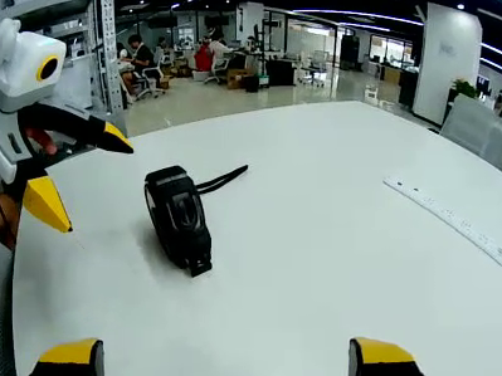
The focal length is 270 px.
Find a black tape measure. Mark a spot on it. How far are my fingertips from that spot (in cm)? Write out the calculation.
Where the fingertips would meet: at (236, 339), depth ≈ 12.5 cm
Black tape measure: at (171, 193), depth ≈ 24.0 cm
Forward = object depth - fingertip depth = 24.0 - 12.5 = 11.5 cm
Right of the fingertips ≈ -5.6 cm
Down from the fingertips ≈ -8.4 cm
Straight-line distance = sqrt(forward^2 + right^2 + down^2) = sqrt(11.5^2 + (-5.6)^2 + (-8.4)^2) = 15.3 cm
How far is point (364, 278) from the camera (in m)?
0.251
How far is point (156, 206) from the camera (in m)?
0.249
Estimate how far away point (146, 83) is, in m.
3.961
